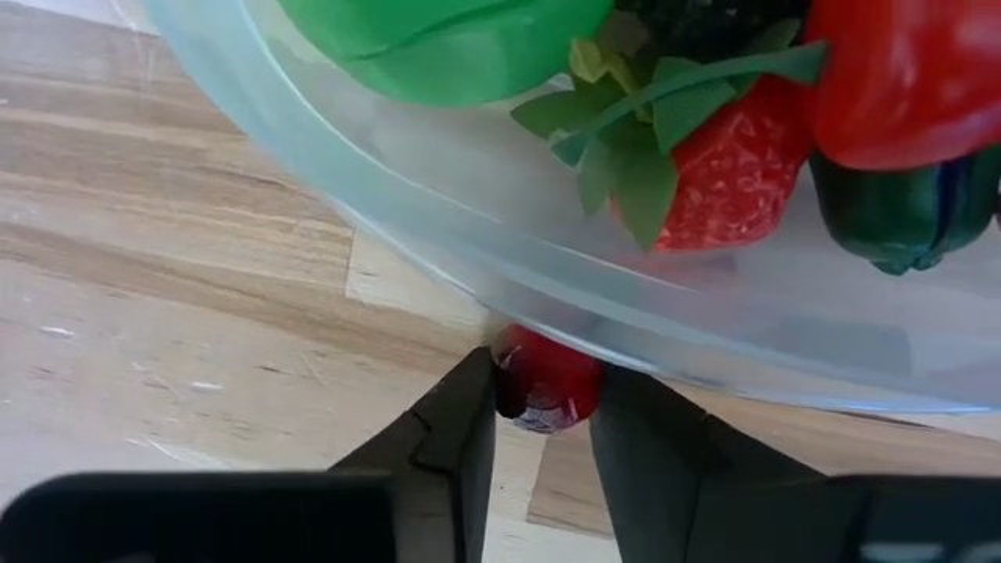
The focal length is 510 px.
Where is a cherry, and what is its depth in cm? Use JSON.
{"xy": [548, 380], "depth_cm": 9.3}
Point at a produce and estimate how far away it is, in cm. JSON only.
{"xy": [904, 99], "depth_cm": 5.0}
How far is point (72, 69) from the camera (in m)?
0.095
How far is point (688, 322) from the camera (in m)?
0.103
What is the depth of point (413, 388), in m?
0.106
